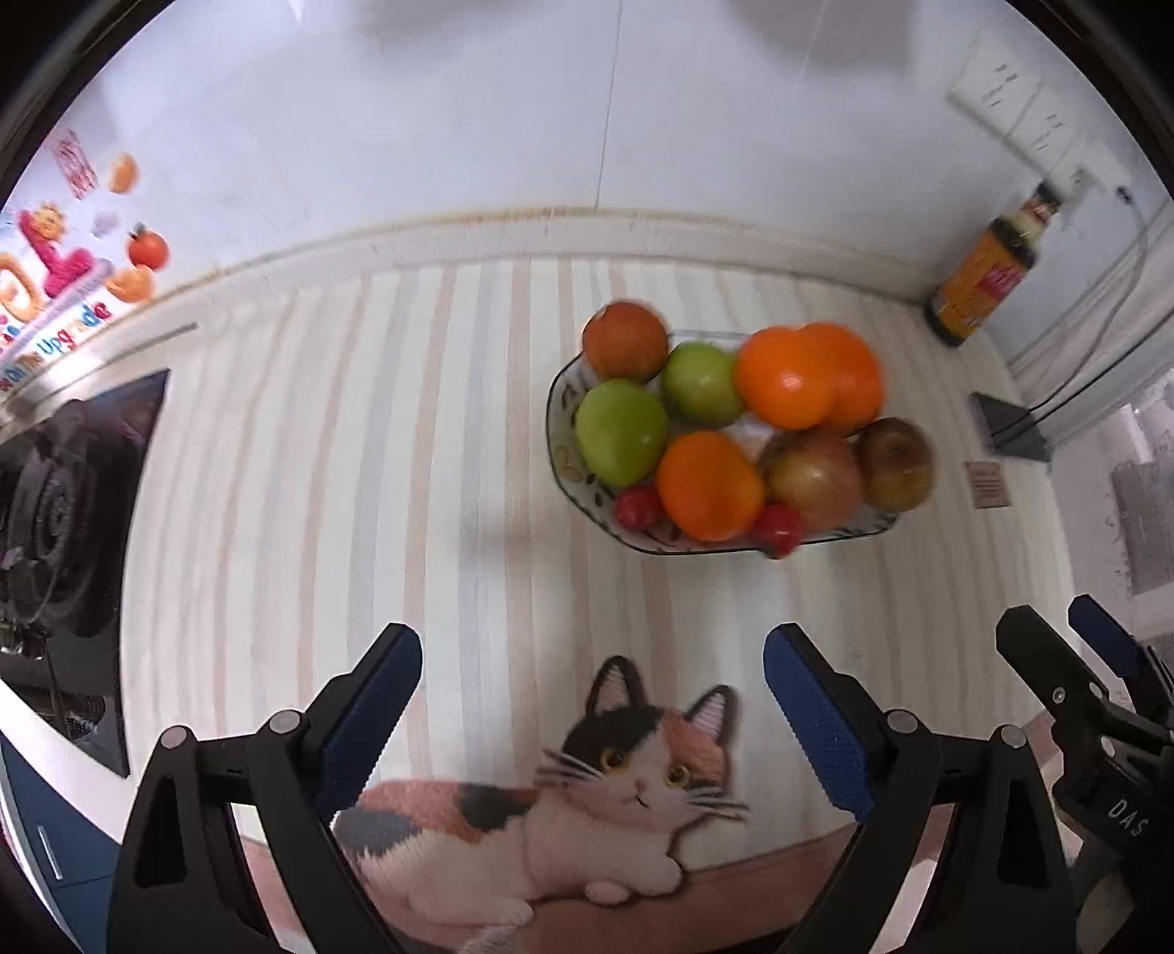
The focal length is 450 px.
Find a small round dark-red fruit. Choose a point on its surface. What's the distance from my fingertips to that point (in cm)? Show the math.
Where the fingertips would meet: at (589, 616), depth ≈ 13.1 cm
Small round dark-red fruit: at (637, 505), depth ≈ 25.1 cm
Ahead = object depth - fingertip depth = 25.1 - 13.1 = 12.0 cm
Right of the fingertips ≈ 2.7 cm
Down from the fingertips ≈ -3.1 cm
Straight-line distance = √(ahead² + right² + down²) = √(12.0² + 2.7² + (-3.1)²) = 12.7 cm
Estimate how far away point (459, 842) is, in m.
0.205
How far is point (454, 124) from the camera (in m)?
0.230
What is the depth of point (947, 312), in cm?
35.1
